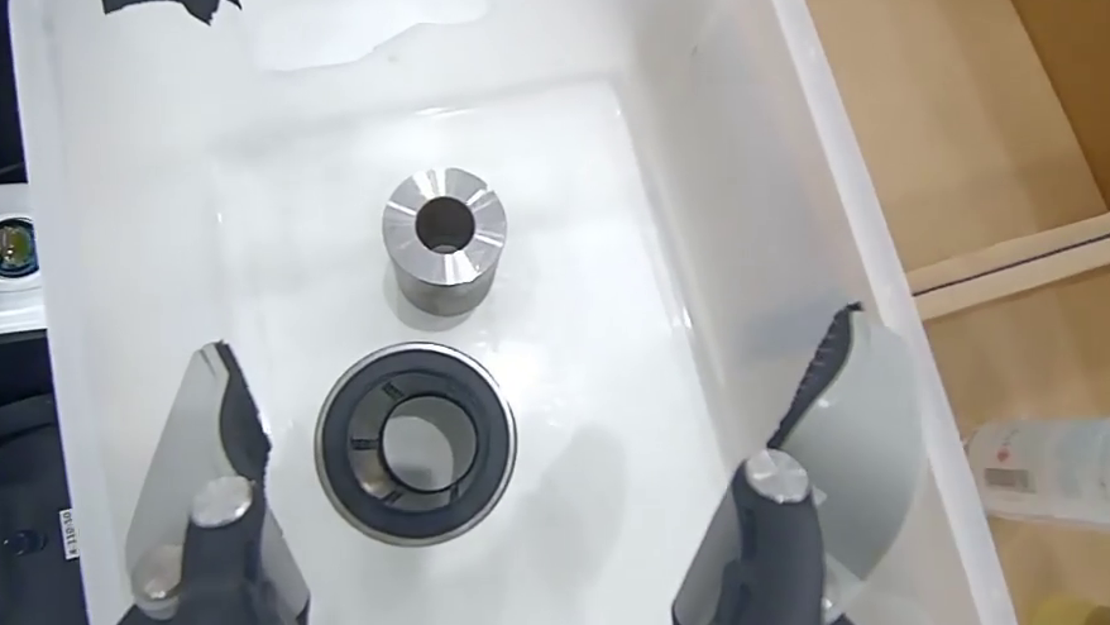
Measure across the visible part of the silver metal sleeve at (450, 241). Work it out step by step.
True size ≈ 3.6 cm
Edge pixels: (388, 251), (506, 232)
Size in the image = sqrt((506 - 388)^2 + (251 - 232)^2) = 120 px
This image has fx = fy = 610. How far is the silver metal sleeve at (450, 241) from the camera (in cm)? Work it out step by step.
Depth = focal length * true size / size in the image = 610 * 3.6 / 120 = 18.3 cm
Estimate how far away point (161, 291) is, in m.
0.210
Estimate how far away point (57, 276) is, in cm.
13.0
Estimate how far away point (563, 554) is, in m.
0.219
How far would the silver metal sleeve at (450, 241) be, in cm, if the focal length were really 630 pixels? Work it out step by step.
Depth = focal length * true size / size in the image = 630 * 3.6 / 120 = 18.9 cm
